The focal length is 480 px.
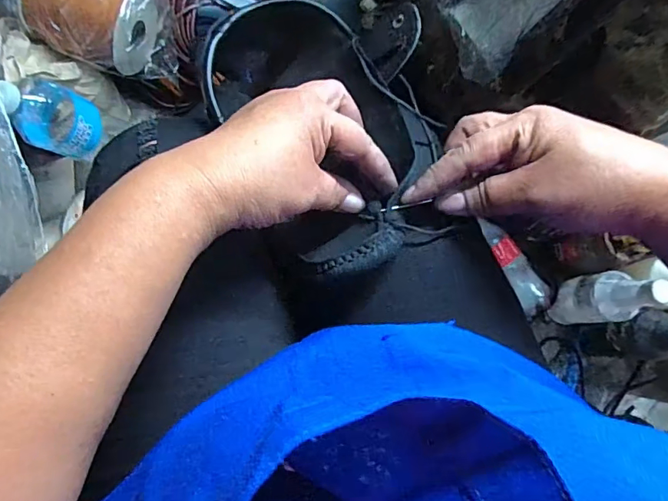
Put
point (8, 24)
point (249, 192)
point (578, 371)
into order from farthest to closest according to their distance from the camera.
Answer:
point (578, 371), point (8, 24), point (249, 192)

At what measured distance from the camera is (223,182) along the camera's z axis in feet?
0.729

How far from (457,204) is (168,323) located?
18.8 centimetres

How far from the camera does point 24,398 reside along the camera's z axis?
6.34 inches

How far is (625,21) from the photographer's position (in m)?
0.544

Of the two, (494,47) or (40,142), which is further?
(40,142)

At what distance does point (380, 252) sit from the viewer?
28.9 cm

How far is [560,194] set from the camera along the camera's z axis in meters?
0.273

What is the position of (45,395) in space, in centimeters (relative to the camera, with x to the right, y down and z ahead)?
(-10.7, 5.4, 16.6)

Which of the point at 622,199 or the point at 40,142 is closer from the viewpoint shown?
the point at 622,199

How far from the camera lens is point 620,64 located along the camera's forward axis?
515 millimetres

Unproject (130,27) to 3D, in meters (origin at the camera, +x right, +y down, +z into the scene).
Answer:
(-0.245, -0.266, 0.562)

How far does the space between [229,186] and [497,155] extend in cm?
15.7

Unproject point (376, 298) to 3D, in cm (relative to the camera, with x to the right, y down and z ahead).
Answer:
(2.5, 3.1, 31.4)

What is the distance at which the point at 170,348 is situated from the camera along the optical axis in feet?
0.880

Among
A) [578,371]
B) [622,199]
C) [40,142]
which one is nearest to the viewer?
[622,199]

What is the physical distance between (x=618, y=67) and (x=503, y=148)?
0.310 m

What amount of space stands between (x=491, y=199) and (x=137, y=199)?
19.8 centimetres

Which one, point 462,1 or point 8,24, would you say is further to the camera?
point 8,24

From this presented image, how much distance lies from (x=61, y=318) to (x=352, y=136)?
174mm

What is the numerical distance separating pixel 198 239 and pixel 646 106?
1.547 ft

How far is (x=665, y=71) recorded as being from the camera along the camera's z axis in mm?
511

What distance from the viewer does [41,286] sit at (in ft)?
0.591
